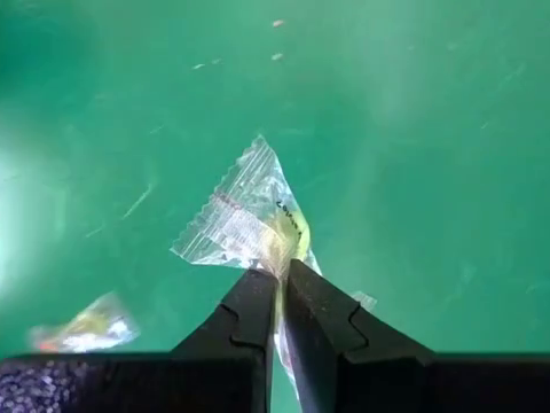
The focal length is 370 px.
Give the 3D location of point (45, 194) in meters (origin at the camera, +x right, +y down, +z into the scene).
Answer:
(-0.154, -0.008, 0.236)

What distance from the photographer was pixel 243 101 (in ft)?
0.69

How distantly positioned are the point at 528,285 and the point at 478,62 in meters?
0.13

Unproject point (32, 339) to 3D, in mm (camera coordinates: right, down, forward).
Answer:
(-184, 101, 265)

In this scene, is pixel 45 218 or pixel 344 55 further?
pixel 45 218

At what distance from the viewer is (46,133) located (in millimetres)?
227

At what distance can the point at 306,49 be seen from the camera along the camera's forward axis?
202 millimetres

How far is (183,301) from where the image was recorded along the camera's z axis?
24.5 cm

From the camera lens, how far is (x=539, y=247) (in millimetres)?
215

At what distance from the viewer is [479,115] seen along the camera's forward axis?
20.2 cm

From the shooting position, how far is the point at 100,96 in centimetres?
21.8

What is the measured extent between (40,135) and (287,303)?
21.6 cm

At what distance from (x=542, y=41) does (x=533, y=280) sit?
126 mm

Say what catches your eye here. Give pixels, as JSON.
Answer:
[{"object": "clear-wrapped pale candy", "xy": [248, 218]}]

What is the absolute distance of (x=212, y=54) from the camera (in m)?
0.21

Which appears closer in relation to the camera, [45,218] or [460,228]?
[460,228]

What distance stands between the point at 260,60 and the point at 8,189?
190 mm

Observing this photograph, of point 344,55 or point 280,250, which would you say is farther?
point 344,55
